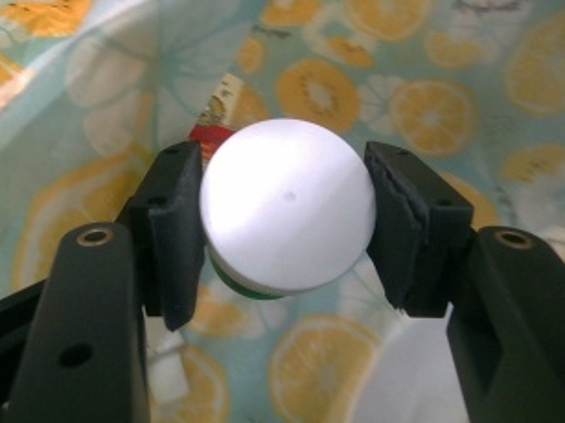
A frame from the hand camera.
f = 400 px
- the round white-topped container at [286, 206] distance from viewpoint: 83 mm
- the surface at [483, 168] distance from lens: 224 mm
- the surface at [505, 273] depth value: 65 mm
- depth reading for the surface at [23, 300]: 67 mm
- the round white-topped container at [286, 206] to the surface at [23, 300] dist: 52 mm
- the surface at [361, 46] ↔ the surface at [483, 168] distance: 98 mm
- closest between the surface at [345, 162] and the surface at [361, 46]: the surface at [345, 162]
